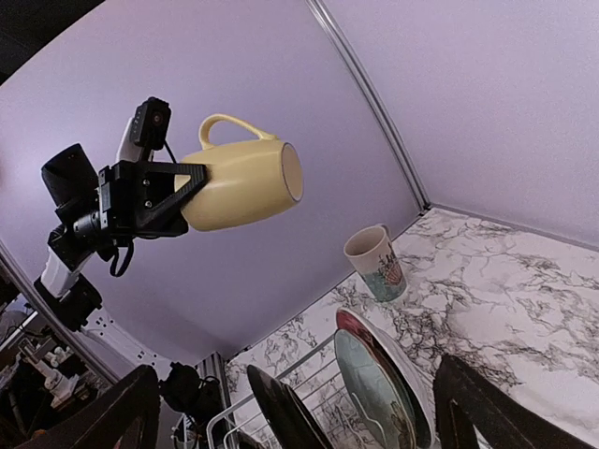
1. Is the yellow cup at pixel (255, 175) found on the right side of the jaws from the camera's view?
No
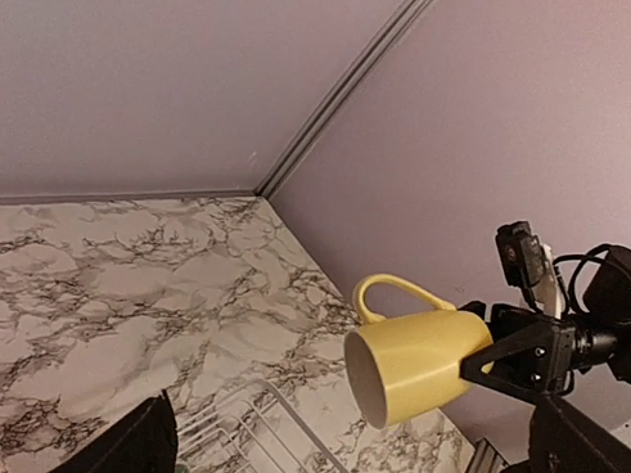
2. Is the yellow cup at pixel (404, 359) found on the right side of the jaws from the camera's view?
Yes
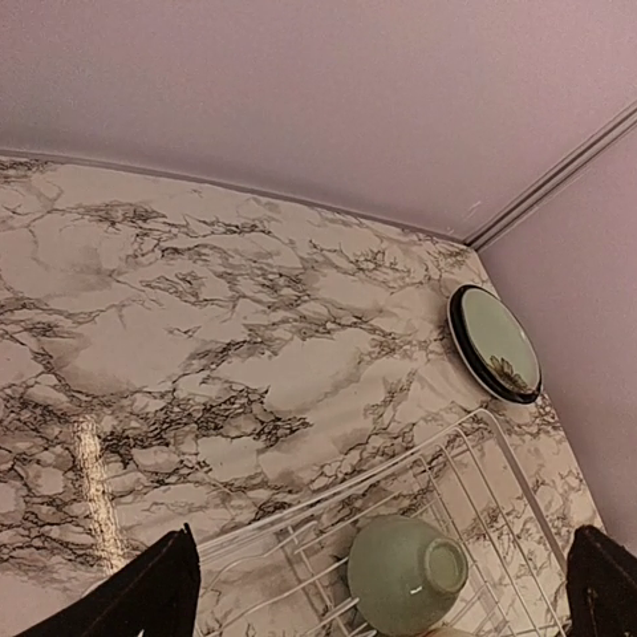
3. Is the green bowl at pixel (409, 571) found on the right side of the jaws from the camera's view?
Yes
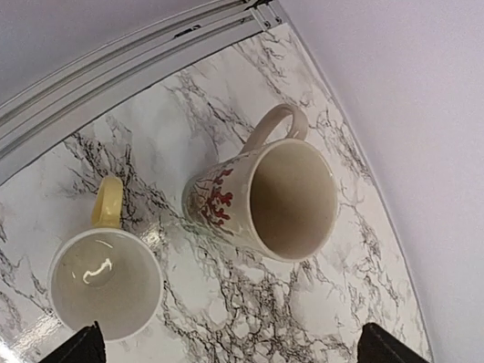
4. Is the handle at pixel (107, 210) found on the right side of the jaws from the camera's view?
No
